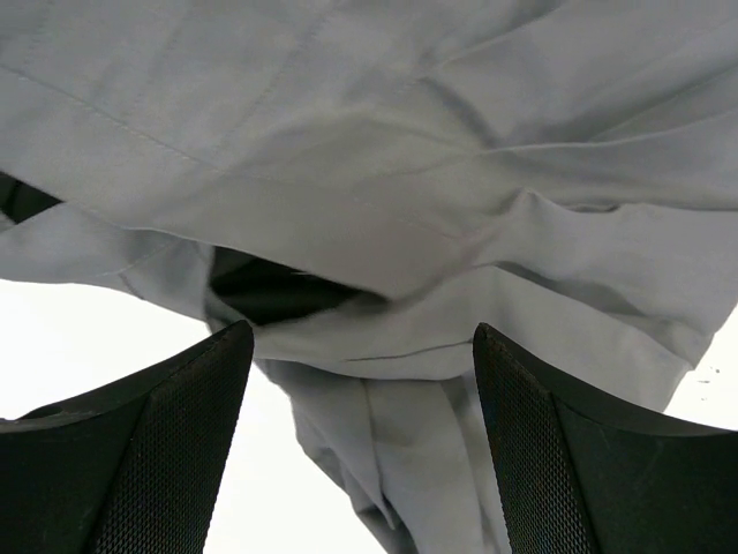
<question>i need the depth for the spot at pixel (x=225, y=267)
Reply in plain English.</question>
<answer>In camera coordinates, the spot at pixel (x=225, y=267) has a depth of 0.184m.</answer>
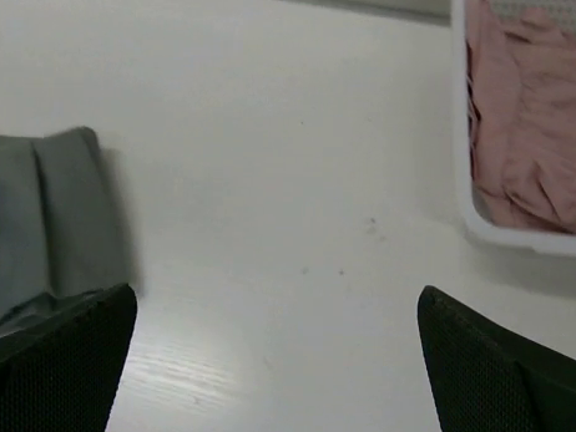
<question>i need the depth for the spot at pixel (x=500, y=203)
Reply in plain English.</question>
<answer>In camera coordinates, the spot at pixel (x=500, y=203) has a depth of 0.444m.</answer>
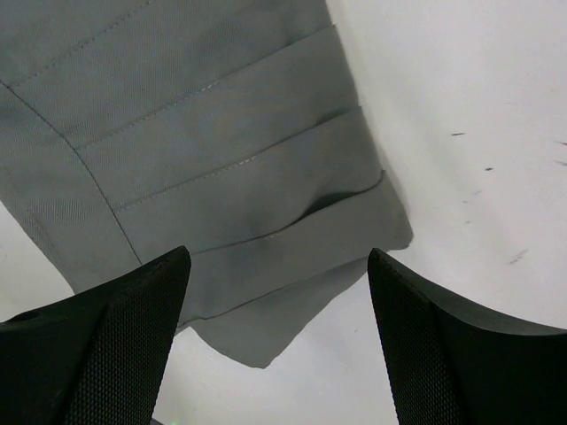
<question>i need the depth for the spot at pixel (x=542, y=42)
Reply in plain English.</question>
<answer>In camera coordinates, the spot at pixel (x=542, y=42) has a depth of 0.200m.</answer>
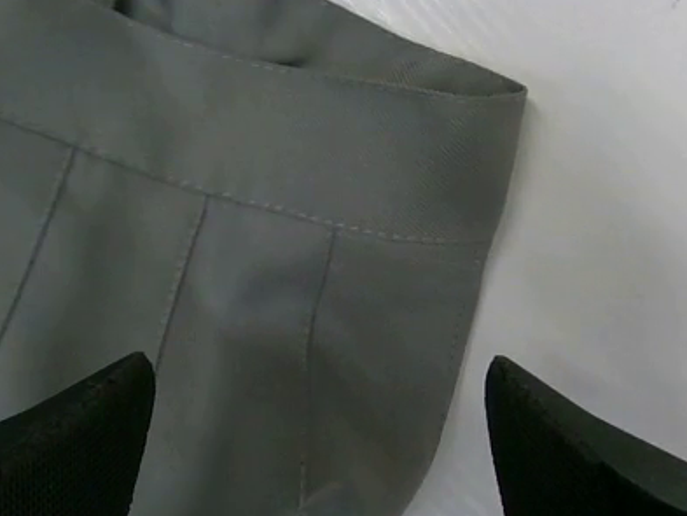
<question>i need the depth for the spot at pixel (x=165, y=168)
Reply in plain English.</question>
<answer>In camera coordinates, the spot at pixel (x=165, y=168) has a depth of 0.195m.</answer>
